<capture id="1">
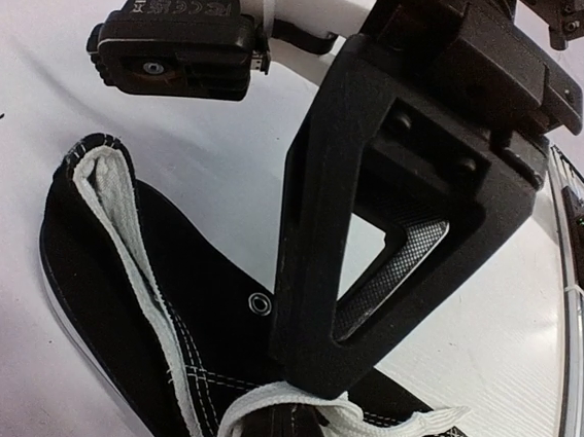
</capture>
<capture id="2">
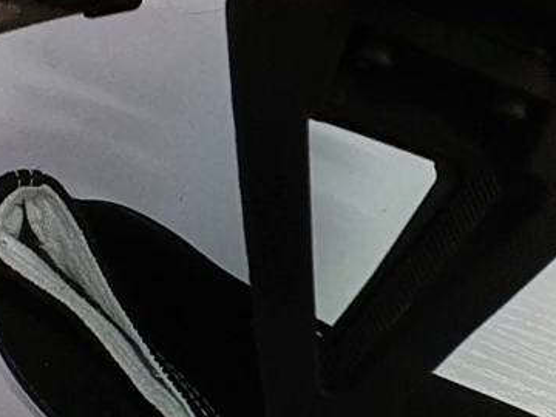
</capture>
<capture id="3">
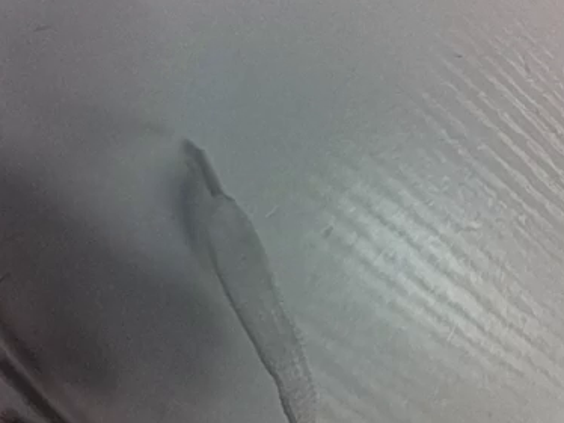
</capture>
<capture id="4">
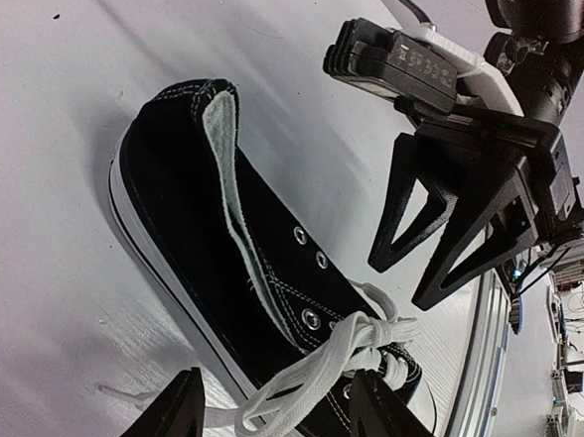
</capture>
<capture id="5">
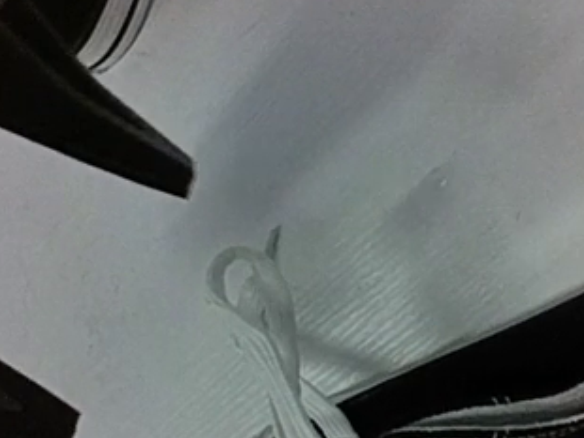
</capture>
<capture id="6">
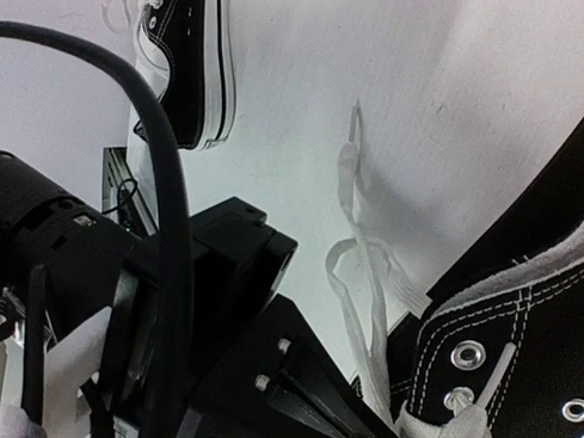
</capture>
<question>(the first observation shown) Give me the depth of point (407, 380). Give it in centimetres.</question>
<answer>~16.9 centimetres.</answer>
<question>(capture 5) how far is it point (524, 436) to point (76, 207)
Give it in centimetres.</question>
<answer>~25.4 centimetres.</answer>
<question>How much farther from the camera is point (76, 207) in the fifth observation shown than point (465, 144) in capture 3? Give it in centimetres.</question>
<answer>20.1 centimetres.</answer>
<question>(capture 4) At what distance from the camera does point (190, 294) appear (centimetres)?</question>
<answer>~12.7 centimetres.</answer>
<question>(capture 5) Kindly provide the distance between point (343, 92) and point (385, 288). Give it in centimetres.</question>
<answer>~7.6 centimetres.</answer>
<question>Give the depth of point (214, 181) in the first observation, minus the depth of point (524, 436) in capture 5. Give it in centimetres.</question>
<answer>4.9 centimetres.</answer>
